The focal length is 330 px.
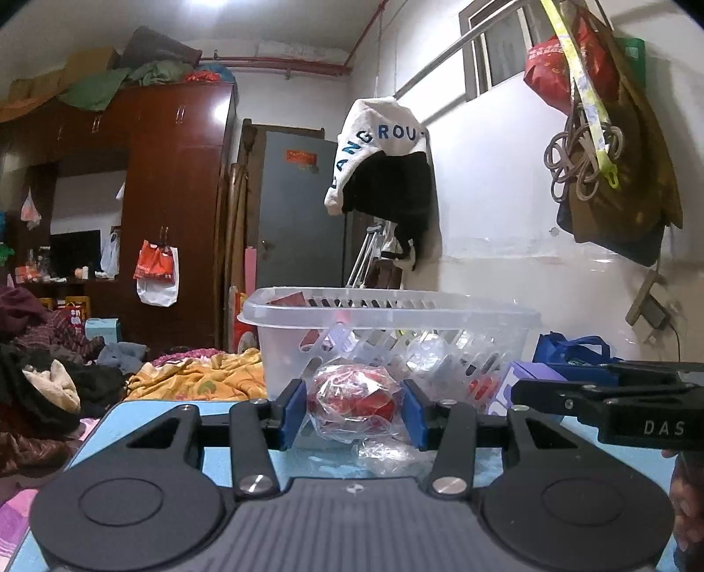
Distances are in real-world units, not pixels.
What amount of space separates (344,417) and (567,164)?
67.8 cm

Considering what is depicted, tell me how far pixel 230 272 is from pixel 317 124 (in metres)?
1.61

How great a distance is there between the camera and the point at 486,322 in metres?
0.27

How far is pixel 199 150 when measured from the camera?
2.04 meters

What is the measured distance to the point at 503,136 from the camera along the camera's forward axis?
95.4cm

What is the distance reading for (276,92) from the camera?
2.59 meters

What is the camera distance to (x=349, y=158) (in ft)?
4.15

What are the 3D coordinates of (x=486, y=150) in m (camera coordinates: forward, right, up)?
(1.050, 0.505, 0.610)

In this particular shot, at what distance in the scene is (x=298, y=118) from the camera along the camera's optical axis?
2.69 meters

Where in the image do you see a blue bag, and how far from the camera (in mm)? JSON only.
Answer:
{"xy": [572, 348], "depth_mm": 702}

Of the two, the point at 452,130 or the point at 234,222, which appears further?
the point at 234,222

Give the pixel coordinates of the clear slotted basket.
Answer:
[392,315]

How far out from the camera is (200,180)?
209.1cm

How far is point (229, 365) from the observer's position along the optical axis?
1169 millimetres

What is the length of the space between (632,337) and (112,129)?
125.04 inches

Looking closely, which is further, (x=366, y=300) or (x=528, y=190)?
(x=528, y=190)

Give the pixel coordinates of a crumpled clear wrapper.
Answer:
(387, 453)

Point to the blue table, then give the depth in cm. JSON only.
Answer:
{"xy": [140, 409], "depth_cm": 30.3}

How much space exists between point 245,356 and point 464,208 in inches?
41.62

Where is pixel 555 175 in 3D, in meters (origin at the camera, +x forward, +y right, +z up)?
(0.565, 0.441, 0.296)

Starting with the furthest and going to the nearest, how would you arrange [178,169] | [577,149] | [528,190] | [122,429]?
1. [178,169]
2. [528,190]
3. [577,149]
4. [122,429]
